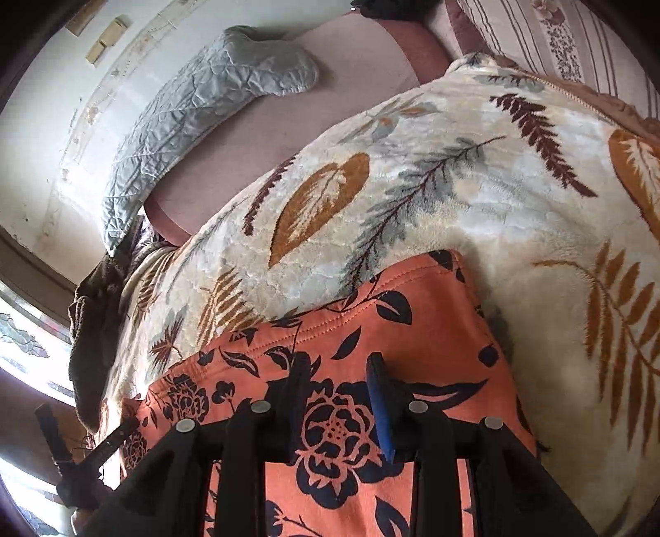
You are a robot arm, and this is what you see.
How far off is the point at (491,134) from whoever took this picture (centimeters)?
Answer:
19.4
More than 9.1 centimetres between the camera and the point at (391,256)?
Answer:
Yes
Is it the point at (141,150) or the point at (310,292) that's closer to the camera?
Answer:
point at (310,292)
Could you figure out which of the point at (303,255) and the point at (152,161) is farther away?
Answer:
point at (152,161)
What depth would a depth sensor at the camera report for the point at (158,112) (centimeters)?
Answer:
31.3
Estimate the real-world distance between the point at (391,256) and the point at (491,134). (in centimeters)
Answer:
18.4
